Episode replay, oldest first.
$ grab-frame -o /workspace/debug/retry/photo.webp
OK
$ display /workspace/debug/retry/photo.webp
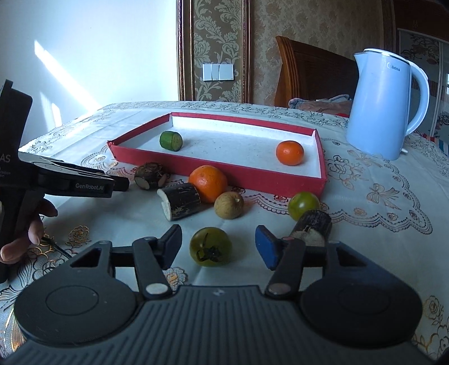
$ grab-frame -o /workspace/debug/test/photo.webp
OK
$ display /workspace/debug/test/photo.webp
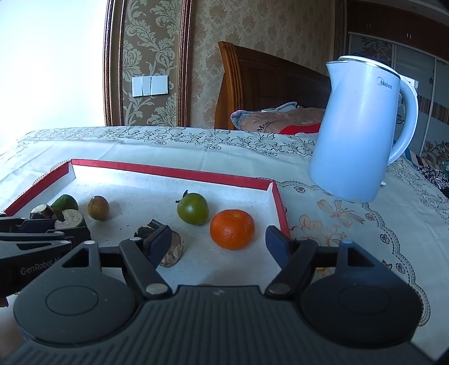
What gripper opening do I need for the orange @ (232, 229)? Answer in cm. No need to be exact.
About 4 cm, judging by the image.
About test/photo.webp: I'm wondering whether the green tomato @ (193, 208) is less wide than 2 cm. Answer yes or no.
no
